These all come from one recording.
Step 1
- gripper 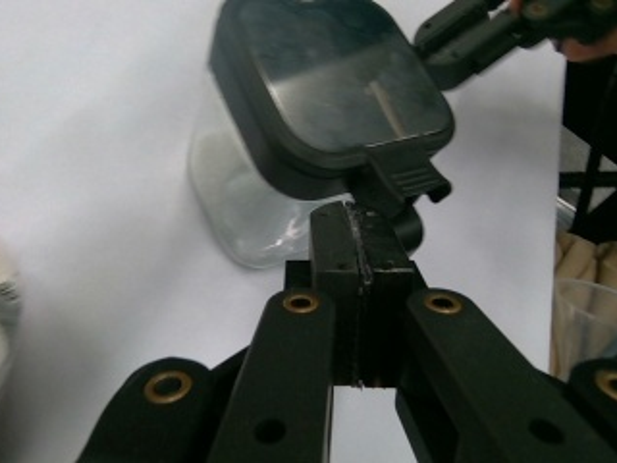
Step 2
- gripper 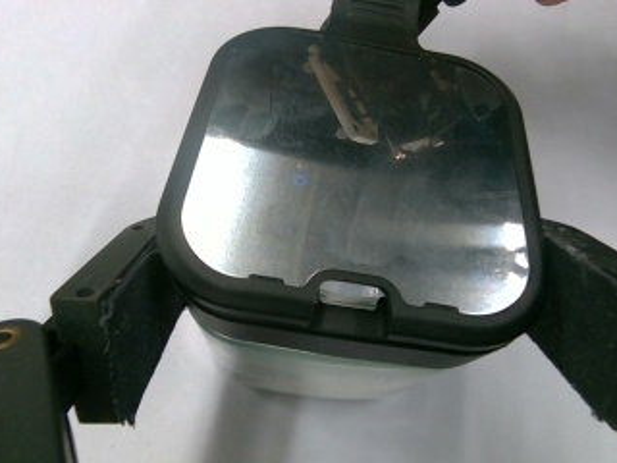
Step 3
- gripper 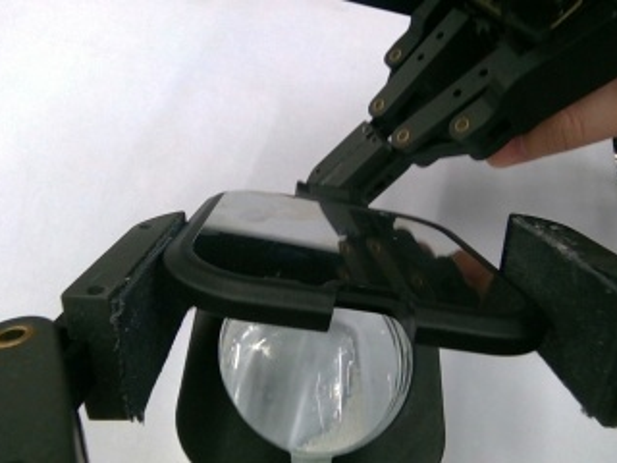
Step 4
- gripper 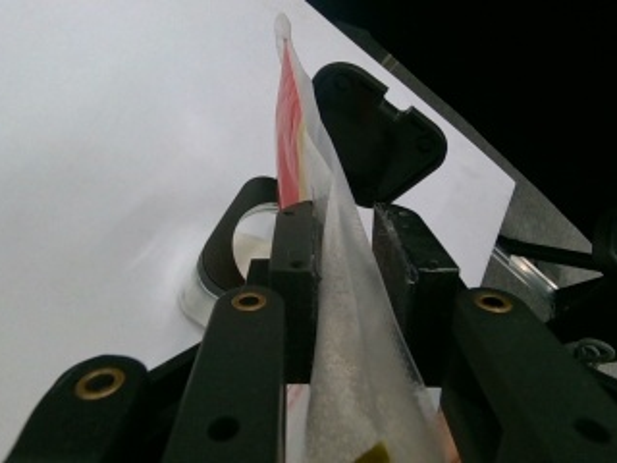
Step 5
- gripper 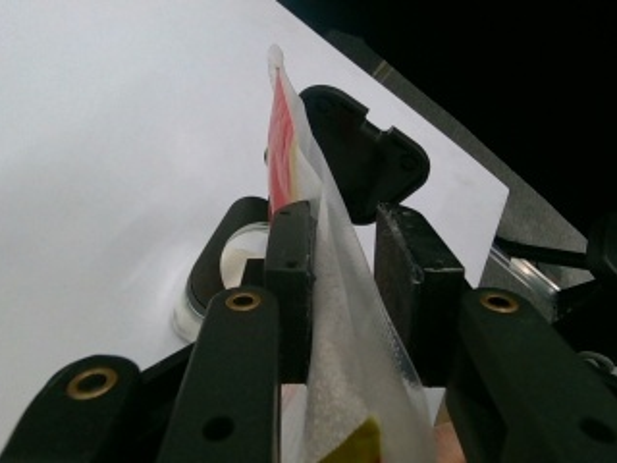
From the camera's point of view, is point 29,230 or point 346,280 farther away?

Point 29,230

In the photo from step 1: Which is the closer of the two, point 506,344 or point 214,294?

Point 506,344

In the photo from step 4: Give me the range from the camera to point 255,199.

22.7 centimeters

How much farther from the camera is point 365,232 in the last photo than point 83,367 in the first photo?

20.9 centimeters

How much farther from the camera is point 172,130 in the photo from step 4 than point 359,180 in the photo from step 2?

23.3 centimeters

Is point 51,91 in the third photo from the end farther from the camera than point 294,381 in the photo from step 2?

Yes

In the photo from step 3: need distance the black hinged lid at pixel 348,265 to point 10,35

31.6 centimeters

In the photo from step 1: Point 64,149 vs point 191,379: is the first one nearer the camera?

No

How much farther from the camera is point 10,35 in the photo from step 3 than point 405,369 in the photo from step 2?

19.1 centimeters

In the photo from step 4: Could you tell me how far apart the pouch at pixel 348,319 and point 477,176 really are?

40.3 centimeters

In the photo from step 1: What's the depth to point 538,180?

29.7 centimeters

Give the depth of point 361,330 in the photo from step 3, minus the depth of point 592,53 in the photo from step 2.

-15.2 centimeters

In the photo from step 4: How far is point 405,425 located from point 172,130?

29.6 centimeters

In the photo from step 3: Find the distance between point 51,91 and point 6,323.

24.5 centimeters

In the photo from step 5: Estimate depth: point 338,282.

8.7 centimeters

